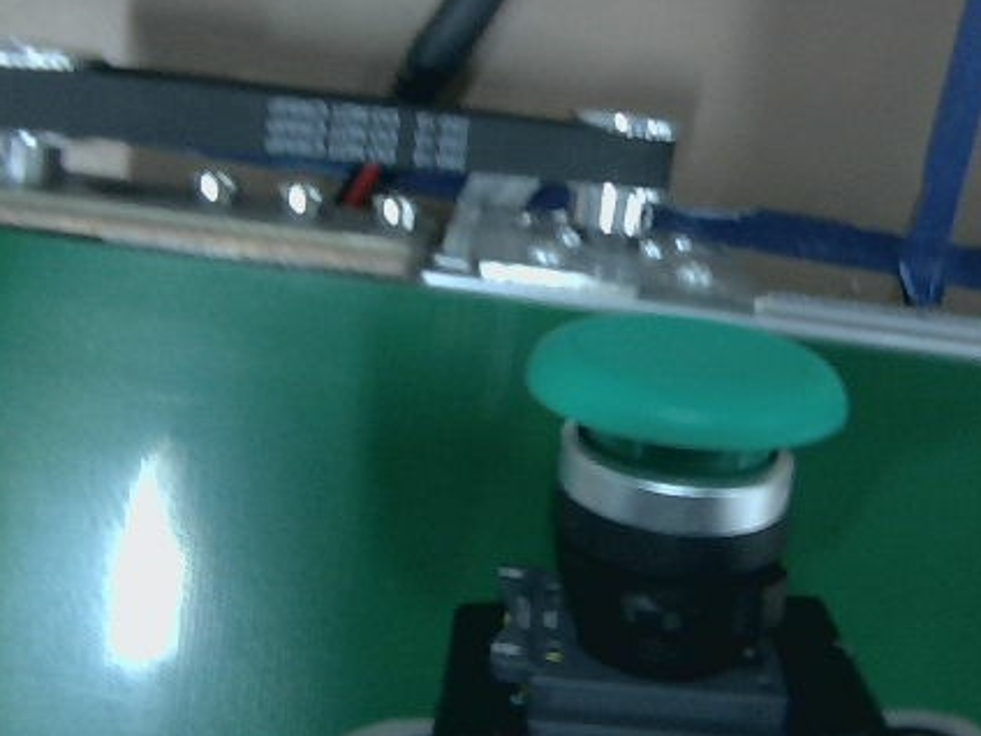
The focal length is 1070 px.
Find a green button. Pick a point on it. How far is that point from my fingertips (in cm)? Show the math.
Where the fingertips would meet: at (635, 664), depth ~ 16.0 cm
Green button: at (642, 378), depth ~ 13.8 cm
Forward = object depth - fingertip depth = 13.8 - 16.0 = -2.2 cm
Right of the fingertips ~ -0.1 cm
Down from the fingertips ~ -4.5 cm
Straight-line distance = sqrt(forward**2 + right**2 + down**2) = sqrt((-2.2)**2 + (-0.1)**2 + (-4.5)**2) = 5.0 cm
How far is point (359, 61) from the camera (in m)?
0.228
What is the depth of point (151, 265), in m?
0.165
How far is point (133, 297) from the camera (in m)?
0.166
